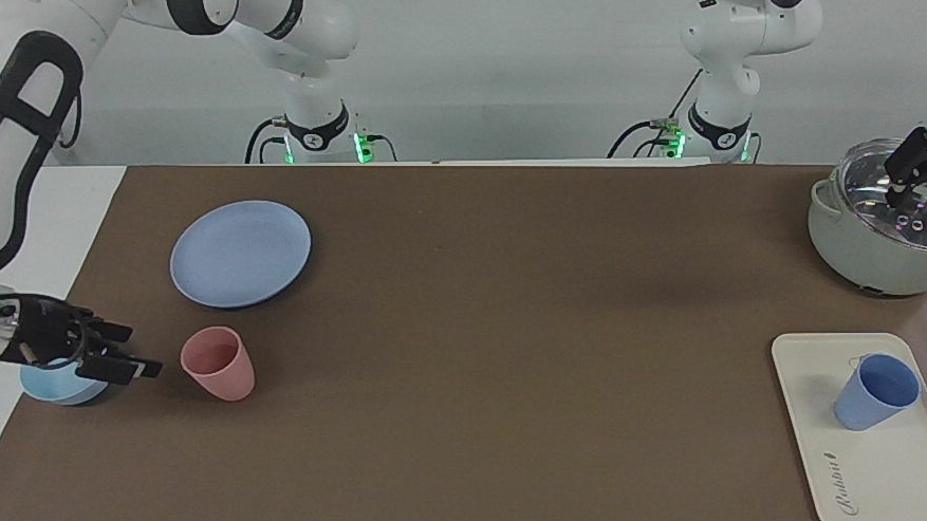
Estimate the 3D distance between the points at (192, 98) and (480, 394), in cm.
141.7
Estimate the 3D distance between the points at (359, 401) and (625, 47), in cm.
126.6
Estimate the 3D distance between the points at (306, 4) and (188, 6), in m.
0.29
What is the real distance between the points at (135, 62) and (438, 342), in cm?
134.1
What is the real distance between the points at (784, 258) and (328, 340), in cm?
77.6
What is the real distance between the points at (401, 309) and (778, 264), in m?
0.64
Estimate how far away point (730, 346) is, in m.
1.02
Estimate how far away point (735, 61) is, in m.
1.16
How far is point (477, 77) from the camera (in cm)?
181.8
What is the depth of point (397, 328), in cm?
103.0
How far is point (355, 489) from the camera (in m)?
0.88
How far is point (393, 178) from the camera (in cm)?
121.6
